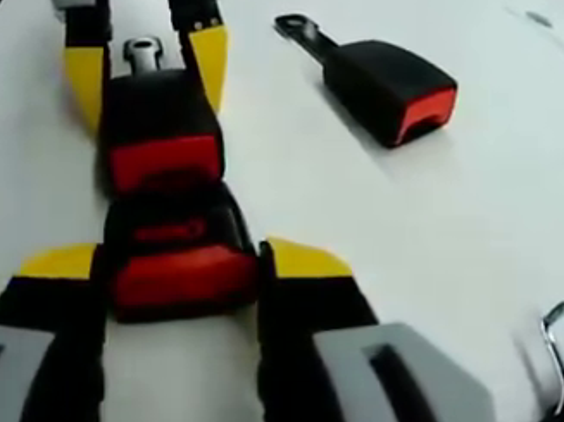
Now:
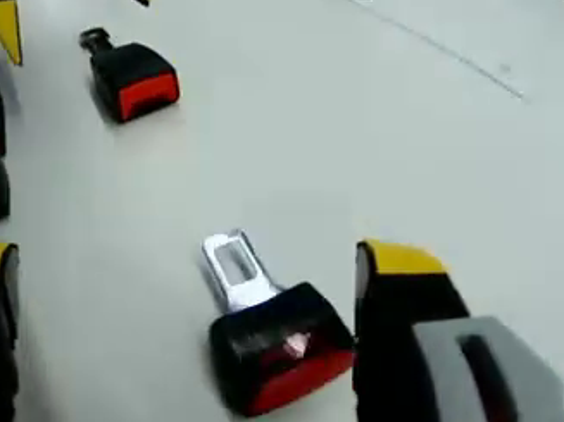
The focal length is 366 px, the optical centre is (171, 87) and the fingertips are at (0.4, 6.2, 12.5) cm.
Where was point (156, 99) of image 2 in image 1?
[429, 120]
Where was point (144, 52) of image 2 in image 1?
[407, 55]
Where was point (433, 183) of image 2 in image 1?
out of view
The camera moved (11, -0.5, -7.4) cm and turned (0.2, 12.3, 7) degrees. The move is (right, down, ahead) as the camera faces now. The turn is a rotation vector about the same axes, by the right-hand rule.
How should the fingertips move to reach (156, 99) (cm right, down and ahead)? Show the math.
Match in image 1: (429, 120)
Lens distortion: too large to triangulate
Depth by eye ~ 25.4 cm
Right of the camera = (x - centre x) * depth / focal length = (156 - 171) * 25.4 / 366 = -1.0 cm
Down from the camera = (y - centre y) * depth / focal length = (99 - 87) * 25.4 / 366 = 0.8 cm
From the fingertips = (right, down, depth) - fingertips = (-1.0, 0.8, 25.4) - (0.4, 6.2, 12.5) = (-1.4, -5.4, 12.9) cm
Would closing now pinch that exact spot? no
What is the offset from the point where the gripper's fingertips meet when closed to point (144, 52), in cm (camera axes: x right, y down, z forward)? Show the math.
Match in image 1: (407, 55)
Lens distortion: too large to triangulate
Depth by eye ~ 26.8 cm
Right of the camera = (x - centre x) * depth / focal length = (144 - 171) * 26.8 / 366 = -2.0 cm
Down from the camera = (y - centre y) * depth / focal length = (52 - 87) * 26.8 / 366 = -2.6 cm
From the fingertips = (right, down, depth) - fingertips = (-2.0, -2.6, 26.8) - (0.4, 6.2, 12.5) = (-2.4, -8.8, 14.3) cm
Would closing now pinch that exact spot? no
